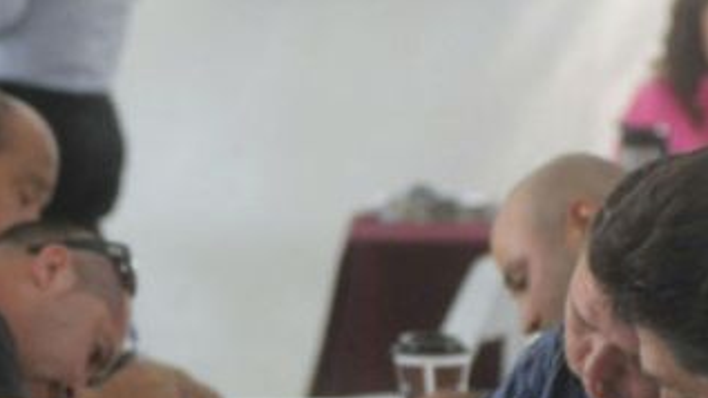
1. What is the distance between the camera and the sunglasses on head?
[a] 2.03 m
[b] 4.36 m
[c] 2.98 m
b
